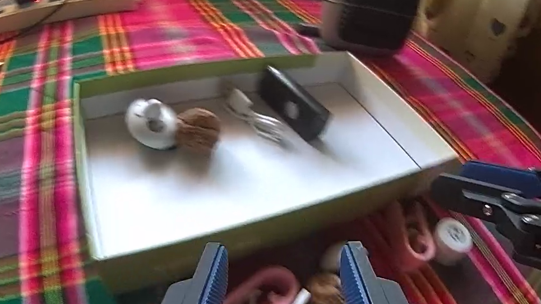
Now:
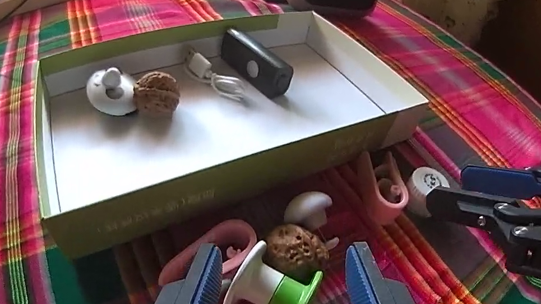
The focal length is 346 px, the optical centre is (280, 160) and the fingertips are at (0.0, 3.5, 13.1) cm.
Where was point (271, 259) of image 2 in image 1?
out of view
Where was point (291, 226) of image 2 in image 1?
[329, 275]
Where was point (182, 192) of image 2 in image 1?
[232, 240]
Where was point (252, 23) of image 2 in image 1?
[291, 61]
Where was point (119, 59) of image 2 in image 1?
[158, 89]
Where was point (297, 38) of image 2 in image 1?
[331, 78]
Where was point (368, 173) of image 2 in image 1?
[398, 222]
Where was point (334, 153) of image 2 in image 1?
[369, 203]
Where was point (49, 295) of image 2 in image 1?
out of view
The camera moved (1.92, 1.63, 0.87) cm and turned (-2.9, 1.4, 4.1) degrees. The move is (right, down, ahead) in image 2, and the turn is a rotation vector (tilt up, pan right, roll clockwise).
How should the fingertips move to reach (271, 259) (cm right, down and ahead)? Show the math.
In image 1: out of view, so can't triangulate
Depth ≈ 14.5 cm
Right of the camera ≈ -0.4 cm
Down from the camera ≈ 4.3 cm
Offset = (right, down, depth) - fingertips = (-0.4, 4.3, 14.5) - (0.0, 3.5, 13.1) = (-0.4, 0.8, 1.4) cm
Between the fingers? maybe
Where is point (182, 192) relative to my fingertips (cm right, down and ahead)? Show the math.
In image 1: (232, 240)
Lens distortion: small
With the camera's turn undone = (232, 240) rotated by (2.9, -1.4, -4.1) degrees = (229, 225)
Shift in x = 229 - 182 = 47 px
Pixels from centre = 229 - 280 = -51 px
Depth = (focal length * move right - pixels from centre * move ahead) / shift = (346 * 1.92 - (-51) * 0.87) / 47 = (664.32 - (-44.37)) / 47 = 708.69 / 47 = 15.1 cm
Right of the camera = (x - centre x) * depth / focal length = (182 - 280) * 15.1 / 346 = -4.3 cm
Down from the camera = (y - centre y) * depth / focal length = (192 - 160) * 15.1 / 346 = 1.4 cm
Offset = (right, down, depth) - fingertips = (-4.3, 1.4, 15.1) - (0.0, 3.5, 13.1) = (-4.3, -2.1, 2.0) cm
Between the fingers? no
